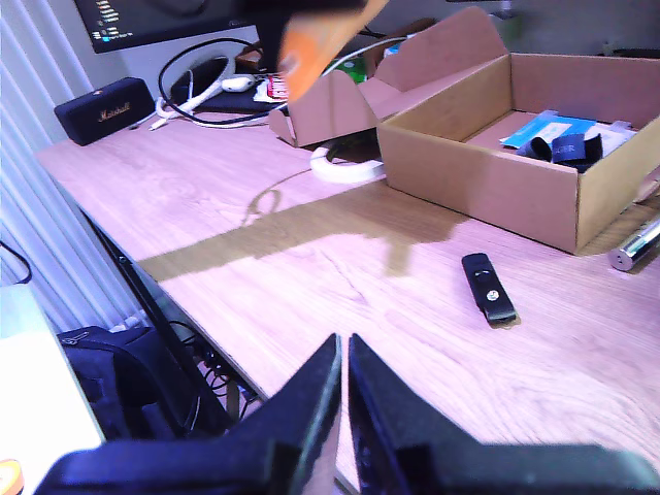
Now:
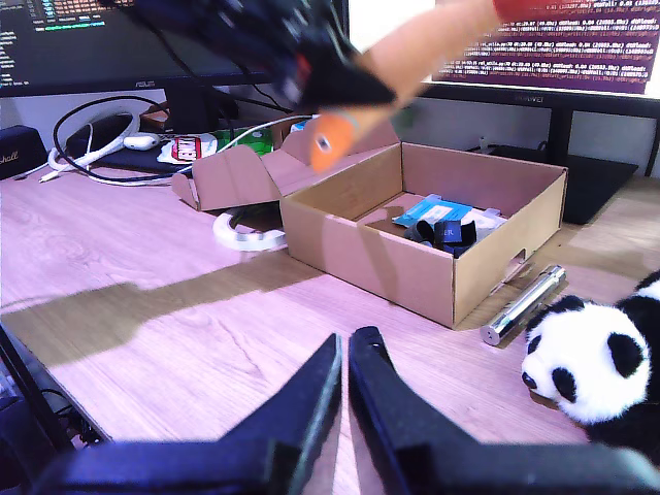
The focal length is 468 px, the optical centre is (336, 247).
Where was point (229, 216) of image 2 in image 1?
[325, 149]
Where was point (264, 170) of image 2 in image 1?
[360, 96]
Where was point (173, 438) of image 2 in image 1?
[286, 358]
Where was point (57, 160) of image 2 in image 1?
[163, 108]
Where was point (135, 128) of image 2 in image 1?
[231, 70]
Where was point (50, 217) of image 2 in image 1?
[162, 161]
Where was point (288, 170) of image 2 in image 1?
[383, 99]
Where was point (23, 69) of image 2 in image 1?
[126, 20]
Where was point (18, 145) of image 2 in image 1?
[128, 97]
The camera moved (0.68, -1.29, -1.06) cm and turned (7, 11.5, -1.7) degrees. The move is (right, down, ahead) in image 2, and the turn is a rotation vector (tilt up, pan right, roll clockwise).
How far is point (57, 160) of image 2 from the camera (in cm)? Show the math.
Match in image 1: (163, 108)
Lens distortion: small
Without the rotation = (163, 108) rotated by (-7, -11.5, 1.7) degrees = (57, 151)
Disparity in y = 151 − 160 = -9 px, too small to triangulate
Depth by eye ≈ 86.1 cm
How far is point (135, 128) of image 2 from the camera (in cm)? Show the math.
Match in image 1: (231, 70)
Lens distortion: small
Without the rotation = (231, 70) rotated by (-7, -11.5, 1.7) degrees = (137, 119)
Disparity in y = 119 − 128 = -9 px, too small to triangulate
Depth by eye ≈ 89.5 cm
